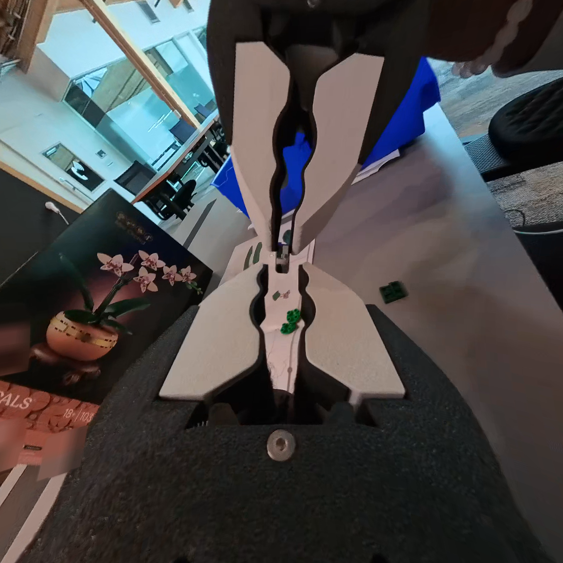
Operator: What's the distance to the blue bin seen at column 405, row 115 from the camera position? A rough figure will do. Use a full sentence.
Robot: The distance from the camera to the blue bin seen at column 405, row 115 is 27cm.
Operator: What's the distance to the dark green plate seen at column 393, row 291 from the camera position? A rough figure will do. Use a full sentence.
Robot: The distance from the camera to the dark green plate seen at column 393, row 291 is 20cm.
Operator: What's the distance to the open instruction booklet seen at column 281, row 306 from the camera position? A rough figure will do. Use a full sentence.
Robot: The distance from the camera to the open instruction booklet seen at column 281, row 306 is 27cm.
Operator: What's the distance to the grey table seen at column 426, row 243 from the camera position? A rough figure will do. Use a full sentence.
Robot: The distance from the camera to the grey table seen at column 426, row 243 is 21cm.
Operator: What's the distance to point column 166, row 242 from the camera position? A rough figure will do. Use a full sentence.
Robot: The distance from the camera to point column 166, row 242 is 37cm.
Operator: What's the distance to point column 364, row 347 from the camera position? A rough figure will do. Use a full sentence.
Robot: The distance from the camera to point column 364, row 347 is 8cm.
